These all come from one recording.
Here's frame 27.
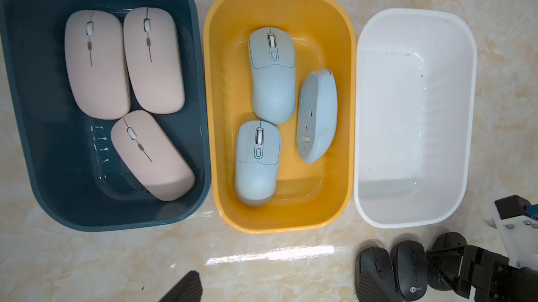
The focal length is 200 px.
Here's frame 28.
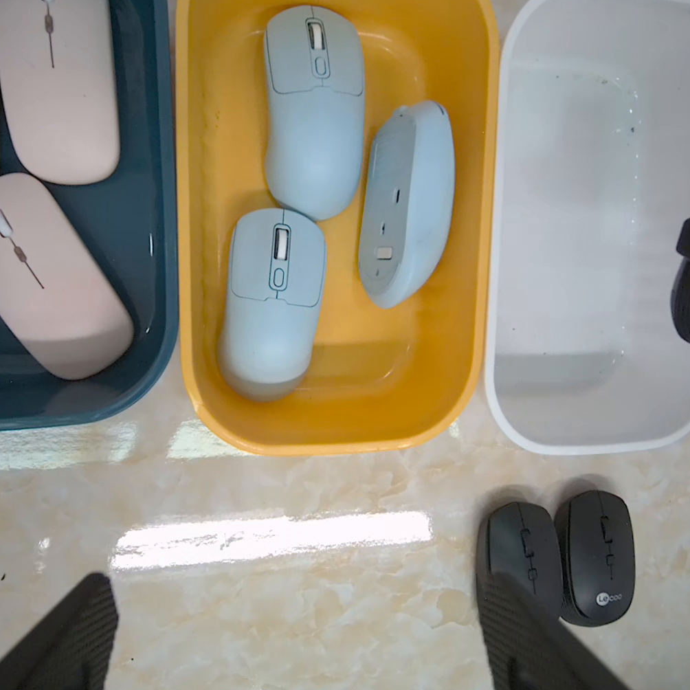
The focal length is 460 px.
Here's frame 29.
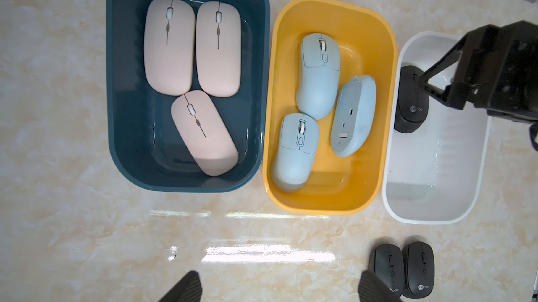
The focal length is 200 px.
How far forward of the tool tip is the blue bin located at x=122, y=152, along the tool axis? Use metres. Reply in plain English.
About 0.145 meters along the axis.
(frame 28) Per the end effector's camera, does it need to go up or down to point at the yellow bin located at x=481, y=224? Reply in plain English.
In the picture, up.
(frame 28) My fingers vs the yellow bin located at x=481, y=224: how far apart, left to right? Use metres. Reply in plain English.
Around 0.095 meters to the right.
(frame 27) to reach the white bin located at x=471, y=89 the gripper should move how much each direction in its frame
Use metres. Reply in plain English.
To get to the white bin located at x=471, y=89: 0.240 meters to the right, 0.061 meters up and 0.205 meters forward.
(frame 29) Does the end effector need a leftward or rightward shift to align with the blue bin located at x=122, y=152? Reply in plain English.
Left!
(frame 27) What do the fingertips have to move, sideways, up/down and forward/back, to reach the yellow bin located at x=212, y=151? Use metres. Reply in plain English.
0.073 meters to the left, 0.011 meters up and 0.134 meters forward in the gripper frame.
